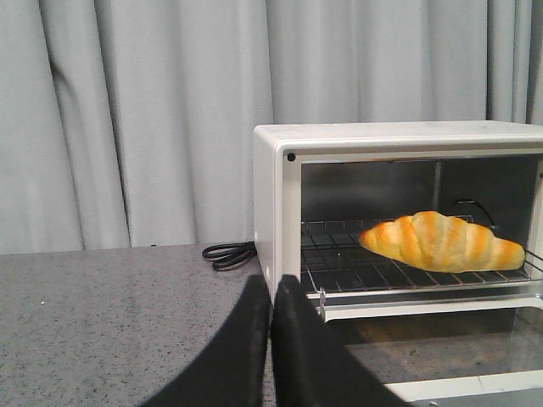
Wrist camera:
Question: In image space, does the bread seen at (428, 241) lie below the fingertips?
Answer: no

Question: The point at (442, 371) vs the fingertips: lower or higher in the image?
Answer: lower

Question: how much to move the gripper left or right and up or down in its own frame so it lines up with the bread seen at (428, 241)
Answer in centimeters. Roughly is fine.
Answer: right 15 cm, down 12 cm

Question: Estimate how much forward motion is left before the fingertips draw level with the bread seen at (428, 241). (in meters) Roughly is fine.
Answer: 0.26 m

